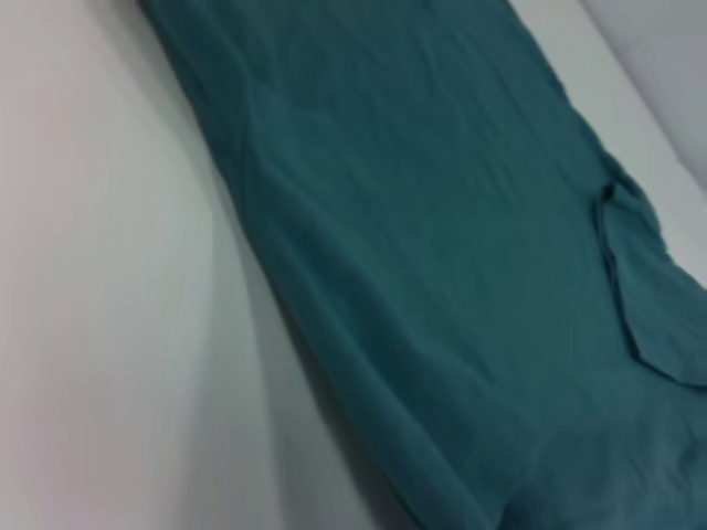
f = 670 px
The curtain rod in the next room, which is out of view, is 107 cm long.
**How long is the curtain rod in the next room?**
The curtain rod is 107 cm long.

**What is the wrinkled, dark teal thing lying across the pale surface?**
It is a piece of fabric, probably a shirt.

**Less than 60 cm between the lens and the spot at pixel (352, 455)? Return a boolean.**
True

**which one is more distant the table at (98, 276) or the shirt at (442, 221)**
The shirt

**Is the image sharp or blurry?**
Somewhat blurry

**If you measured from the camera, would the spot at pixel (199, 123) or the spot at pixel (203, 266) be closer?**
The spot at pixel (203, 266)

**Which one is farther, camera-wise: the spot at pixel (668, 351) or the spot at pixel (536, 428)?**
The spot at pixel (668, 351)

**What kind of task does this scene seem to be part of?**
Handling or folding laundry

